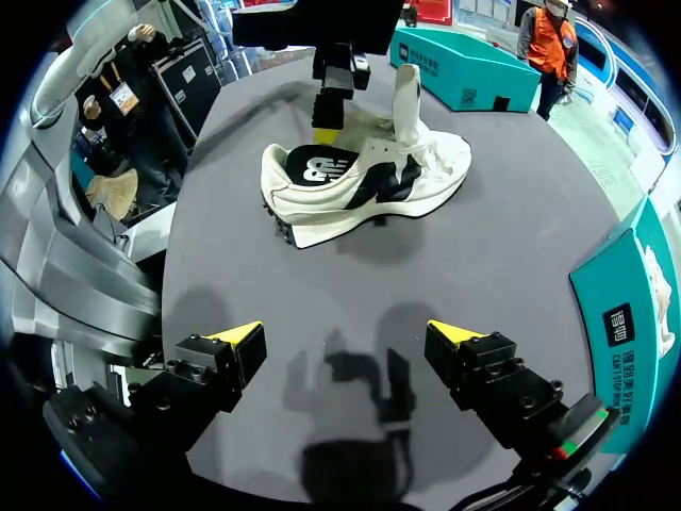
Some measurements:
The depth at pixel x=459, y=205 is two hundred eighty-five millimetres.
The 3D distance between pixel x=459, y=205 and pixel x=296, y=243 comes to two hundred twenty-six millimetres.
Given pixel x=348, y=434 and pixel x=182, y=335, the farther one from the lens is pixel x=182, y=335.
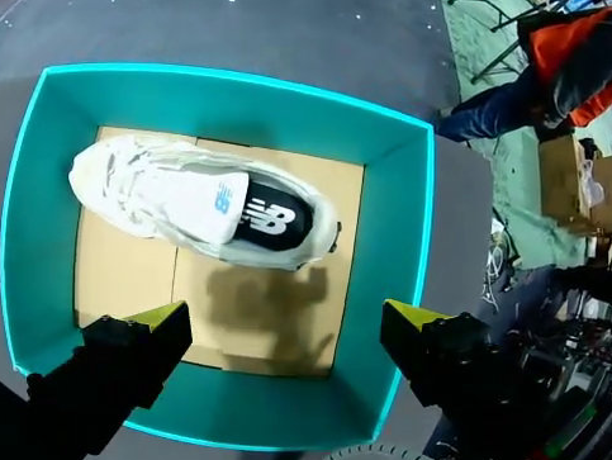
The depth at pixel x=193, y=300 is two hundred eighty-six millimetres.
The 3D distance between pixel x=270, y=60 and pixel x=422, y=317 comes to one thousand three hundred one millimetres.
Given pixel x=418, y=411 and pixel x=293, y=169, the farther one from the lens is pixel x=418, y=411.
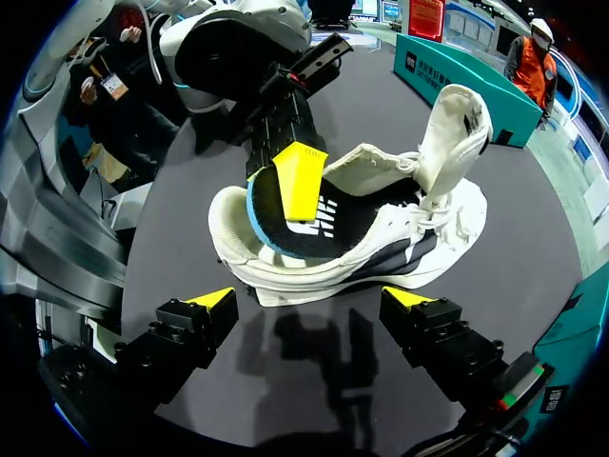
The depth at pixel x=147, y=262 is two hundred twenty-seven millimetres.
The 3D distance between pixel x=387, y=69 and pixel x=147, y=262 comes to seven hundred seventy-eight millimetres.
Given pixel x=319, y=129 and pixel x=330, y=330, the farther one from the lens is pixel x=319, y=129.
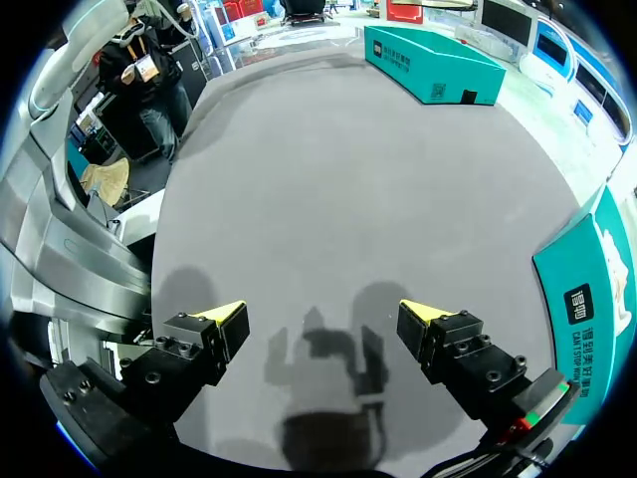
The depth at pixel x=334, y=307 is two hundred thirty millimetres.
The 3D distance between pixel x=151, y=146 and pixel x=418, y=175 comes to two thousand eight hundred millimetres.
Given pixel x=357, y=122 and pixel x=418, y=175, the farther one from the lens is pixel x=357, y=122.
